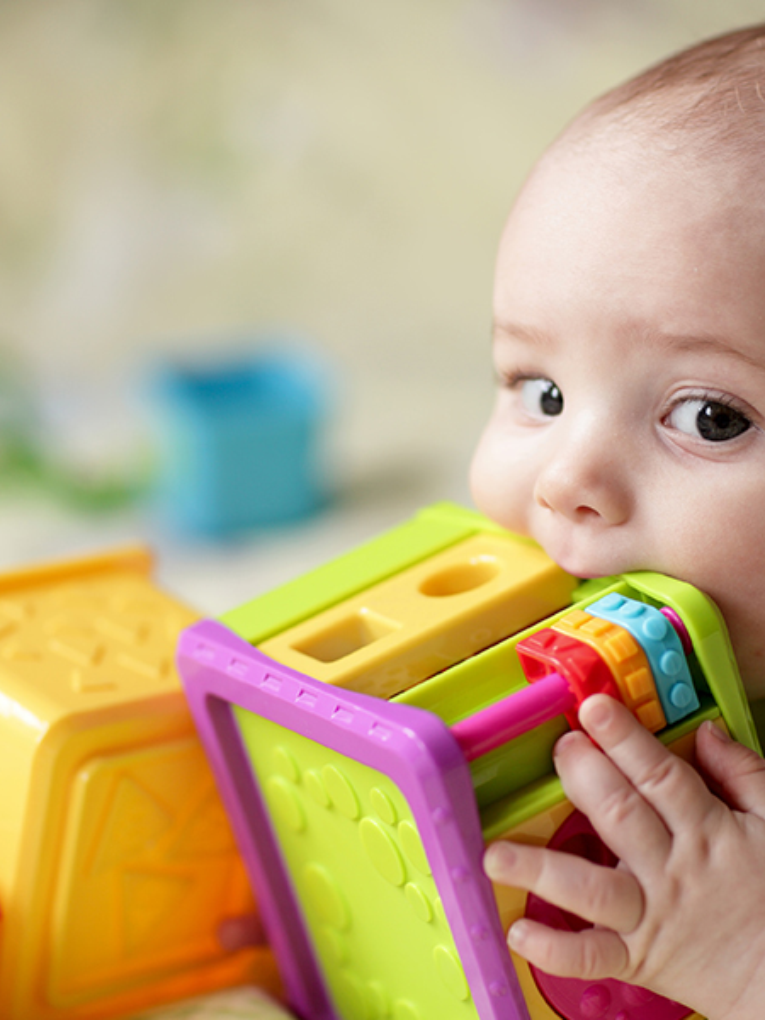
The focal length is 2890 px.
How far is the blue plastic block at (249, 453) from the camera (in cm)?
108.6
